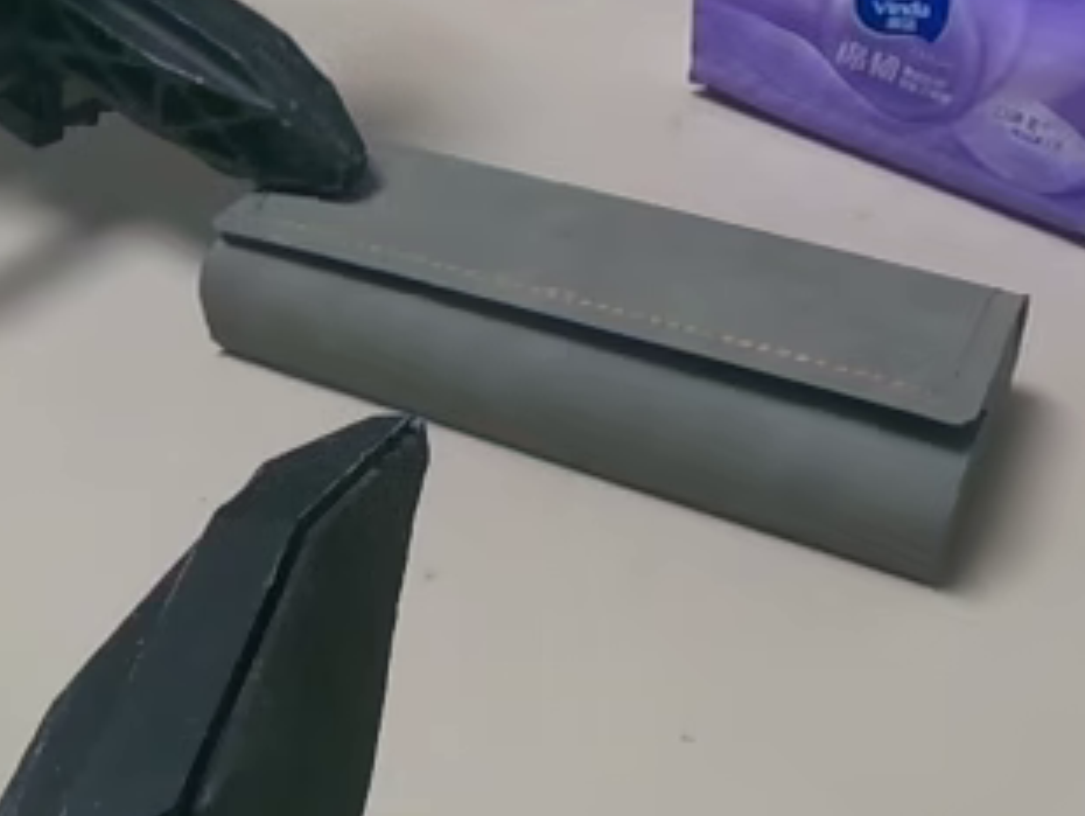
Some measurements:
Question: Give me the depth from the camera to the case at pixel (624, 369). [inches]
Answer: 9.9in

